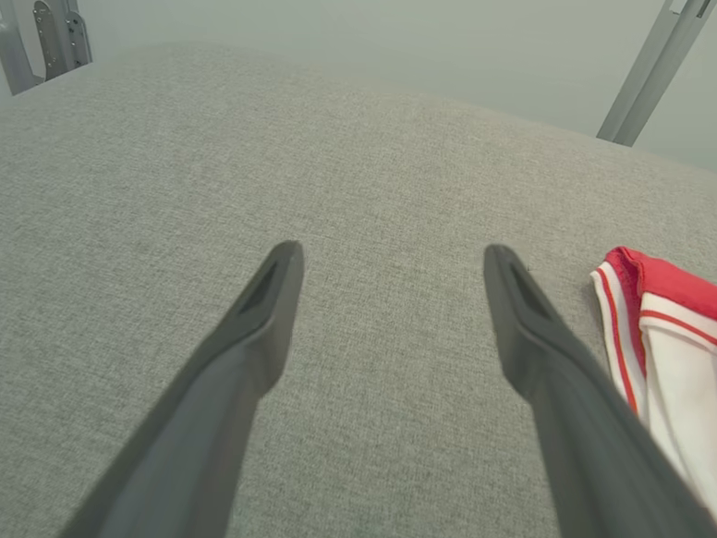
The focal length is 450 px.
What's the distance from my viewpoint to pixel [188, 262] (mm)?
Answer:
234 millimetres
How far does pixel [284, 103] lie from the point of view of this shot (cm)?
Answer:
37.0 centimetres
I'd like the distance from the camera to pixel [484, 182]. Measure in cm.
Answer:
32.0 centimetres
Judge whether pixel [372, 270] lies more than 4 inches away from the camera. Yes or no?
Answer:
yes
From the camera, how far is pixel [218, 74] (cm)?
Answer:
40.1 centimetres
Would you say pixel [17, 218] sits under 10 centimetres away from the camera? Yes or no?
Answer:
no
